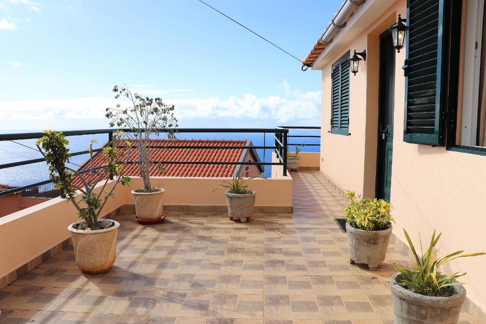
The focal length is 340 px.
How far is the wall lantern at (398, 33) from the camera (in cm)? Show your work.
Edge pixels: (400, 14), (394, 48)
Physical span: about 34.9 cm
Span in pixels = sqrt((400 - 394)^2 + (48 - 14)^2) = 35 px
Depth = focal length * physical span / span in pixels = 340 * 34.9 / 35 = 339.0 cm
